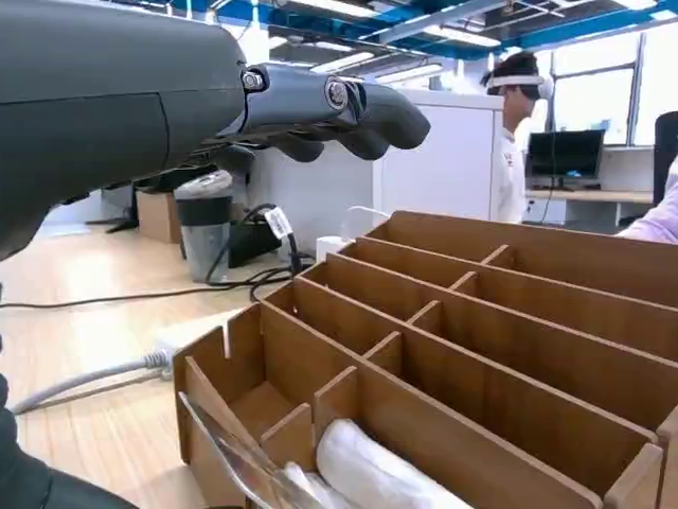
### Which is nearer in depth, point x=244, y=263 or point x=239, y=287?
point x=239, y=287

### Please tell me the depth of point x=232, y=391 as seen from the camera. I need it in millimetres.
234

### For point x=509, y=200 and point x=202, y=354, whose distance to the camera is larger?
point x=509, y=200

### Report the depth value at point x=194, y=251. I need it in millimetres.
622

